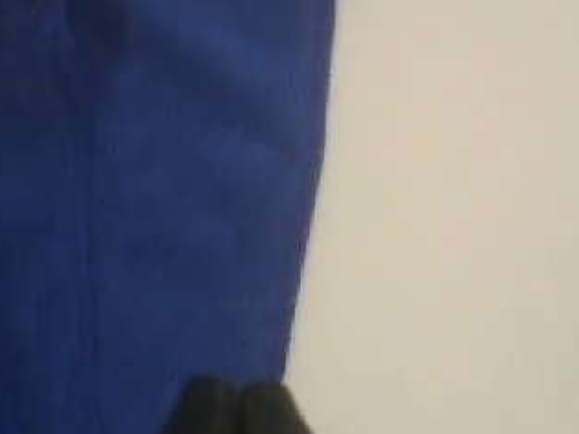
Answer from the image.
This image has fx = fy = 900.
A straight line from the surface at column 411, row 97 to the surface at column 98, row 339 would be 11.0 cm long.
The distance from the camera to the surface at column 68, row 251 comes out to 25.2 cm.
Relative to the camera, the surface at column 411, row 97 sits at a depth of 24.9 cm.
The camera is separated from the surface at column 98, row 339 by 25.1 cm.
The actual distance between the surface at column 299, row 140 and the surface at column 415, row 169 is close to 3.3 cm.
